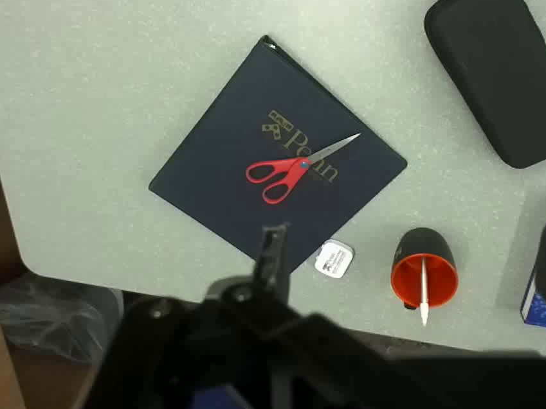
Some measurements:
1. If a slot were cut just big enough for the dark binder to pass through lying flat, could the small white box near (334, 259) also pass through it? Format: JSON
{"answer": "yes"}
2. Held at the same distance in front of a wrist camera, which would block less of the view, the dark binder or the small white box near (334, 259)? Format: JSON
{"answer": "the small white box"}
